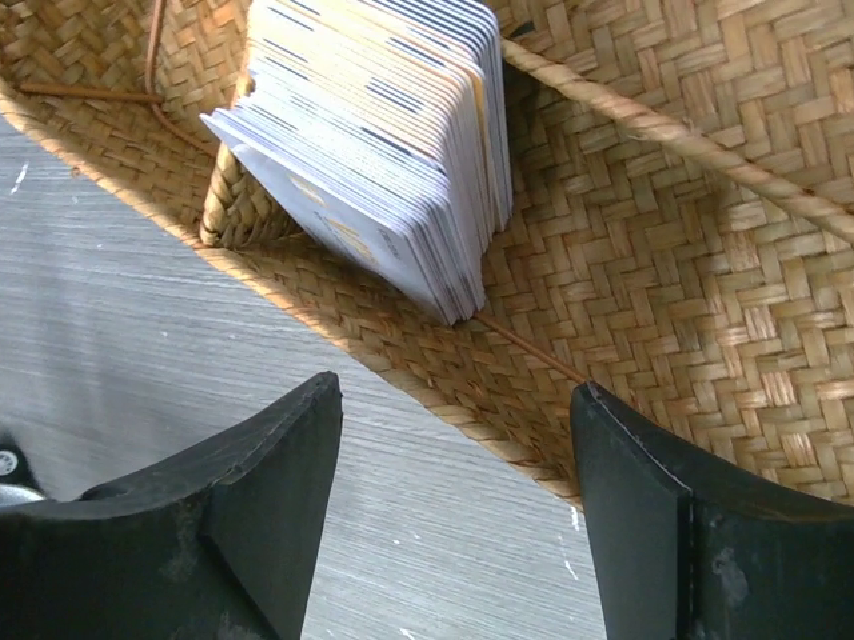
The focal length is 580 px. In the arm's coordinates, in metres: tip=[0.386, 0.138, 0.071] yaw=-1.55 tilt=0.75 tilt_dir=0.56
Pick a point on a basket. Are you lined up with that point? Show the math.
Basket: at (755, 266)
Where the gripper would land if lowered vertically: (463, 380)
Offset right in the picture ≈ 0.068 m
Offset up in the picture ≈ 0.029 m
Picture right, in the arm's axes = (cos(yaw), sin(yaw)) = (cos(-1.55), sin(-1.55)) = (0.021, -1.000)
Picture up, in the arm's axes = (-sin(yaw), cos(yaw)) = (1.000, 0.021)
Move = offset right · picture right + offset up · picture up = 0.068 · (0.021, -1.000) + 0.029 · (1.000, 0.021) = (0.030, -0.067) m
New position = tip + move = (0.386, 0.138) + (0.030, -0.067) = (0.416, 0.071) m
Distance to move = √(0.030² + (-0.067)²) = 0.073 m
Lined up (within 0.02 m)? 0.073 ≥ 0.02, so no
